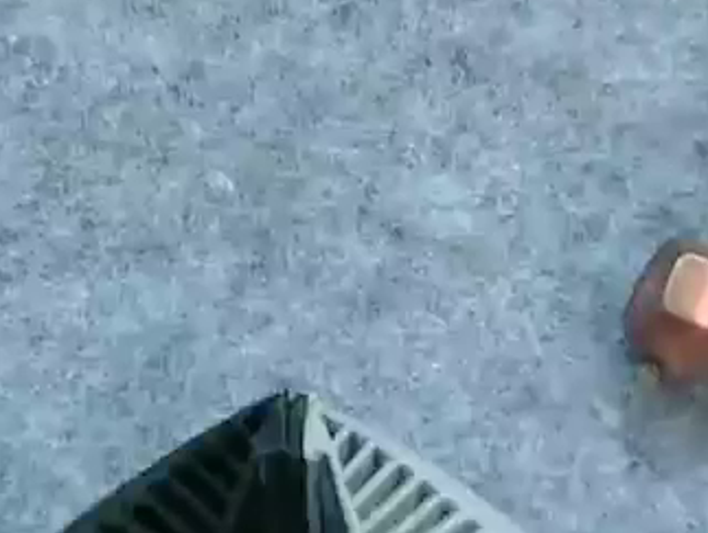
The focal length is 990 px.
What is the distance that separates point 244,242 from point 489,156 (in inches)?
1.43

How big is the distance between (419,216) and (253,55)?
0.033 meters

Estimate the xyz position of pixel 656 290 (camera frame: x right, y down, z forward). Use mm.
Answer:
(37, 3, 122)

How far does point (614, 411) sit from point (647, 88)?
44 millimetres

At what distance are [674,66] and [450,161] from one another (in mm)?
33

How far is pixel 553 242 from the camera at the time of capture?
135mm

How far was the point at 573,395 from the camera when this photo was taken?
134 millimetres

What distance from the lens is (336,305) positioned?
0.137m

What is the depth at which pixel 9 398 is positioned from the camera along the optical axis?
140 mm

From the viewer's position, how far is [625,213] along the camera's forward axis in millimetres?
134

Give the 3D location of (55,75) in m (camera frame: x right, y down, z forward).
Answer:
(-0.042, -0.027, 0.141)

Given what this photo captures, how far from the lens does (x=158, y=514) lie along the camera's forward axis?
0.335ft

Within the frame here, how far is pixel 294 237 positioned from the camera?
0.138 m

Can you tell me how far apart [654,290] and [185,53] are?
0.071m

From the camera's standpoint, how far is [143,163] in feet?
0.459

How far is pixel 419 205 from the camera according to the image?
13.7 centimetres

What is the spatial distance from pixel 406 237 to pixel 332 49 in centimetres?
2.8

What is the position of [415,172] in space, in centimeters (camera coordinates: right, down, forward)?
(0.9, -1.3, 13.7)
